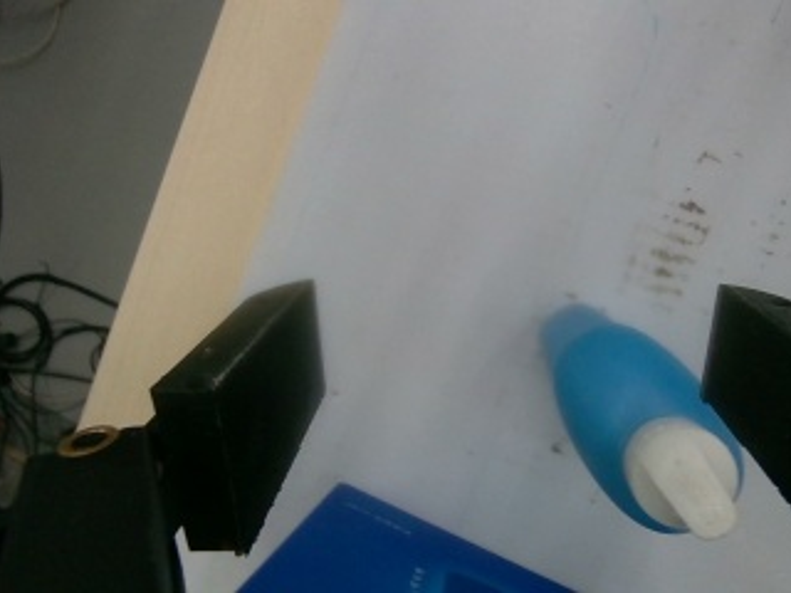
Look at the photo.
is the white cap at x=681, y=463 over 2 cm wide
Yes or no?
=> yes
